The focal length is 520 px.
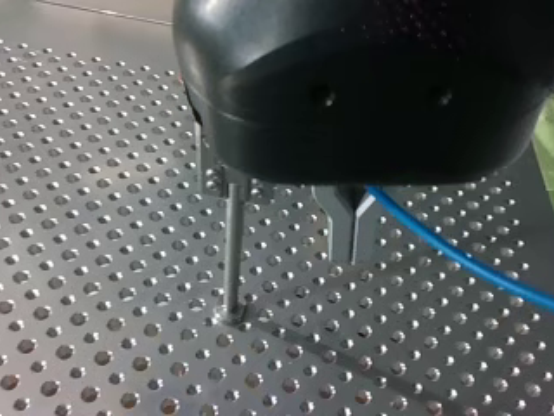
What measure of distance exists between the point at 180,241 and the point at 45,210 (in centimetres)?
8.7

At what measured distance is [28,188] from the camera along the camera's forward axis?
1.163ft

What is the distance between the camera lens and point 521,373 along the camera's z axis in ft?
0.98

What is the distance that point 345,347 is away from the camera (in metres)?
0.30

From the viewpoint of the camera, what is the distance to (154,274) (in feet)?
1.05

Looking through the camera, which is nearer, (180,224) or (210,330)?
(210,330)

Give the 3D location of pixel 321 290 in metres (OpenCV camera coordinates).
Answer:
(0.027, 0.051, 0.324)

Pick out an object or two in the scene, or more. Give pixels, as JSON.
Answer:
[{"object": "thin blue cable", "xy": [494, 281]}]

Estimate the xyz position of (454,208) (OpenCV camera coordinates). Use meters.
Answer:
(0.131, 0.001, 0.380)

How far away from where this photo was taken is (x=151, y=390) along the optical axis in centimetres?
27.5

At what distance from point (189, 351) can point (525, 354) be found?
0.653ft

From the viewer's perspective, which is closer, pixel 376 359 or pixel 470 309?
pixel 376 359

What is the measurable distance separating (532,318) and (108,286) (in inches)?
10.30

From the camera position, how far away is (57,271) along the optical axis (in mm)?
316

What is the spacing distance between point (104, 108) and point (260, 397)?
25.2cm

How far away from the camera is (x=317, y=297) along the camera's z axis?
1.051ft

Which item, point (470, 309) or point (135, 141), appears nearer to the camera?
point (470, 309)

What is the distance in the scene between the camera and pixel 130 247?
333mm
